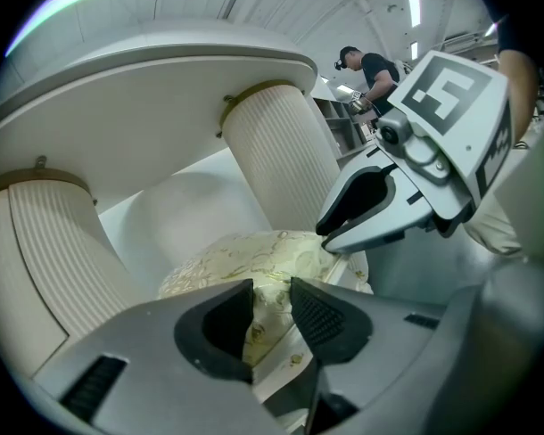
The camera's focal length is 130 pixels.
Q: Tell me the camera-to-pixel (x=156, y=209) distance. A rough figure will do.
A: Measured from the camera, pixel (x=156, y=209) is 48 cm away.
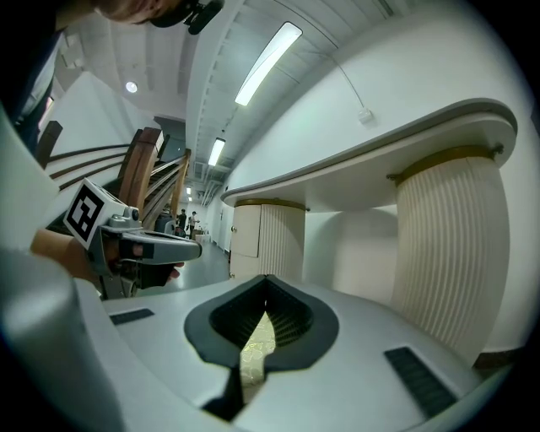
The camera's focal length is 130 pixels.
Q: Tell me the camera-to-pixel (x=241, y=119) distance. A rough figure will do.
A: Measured from the camera, pixel (x=241, y=119) is 211 cm away.
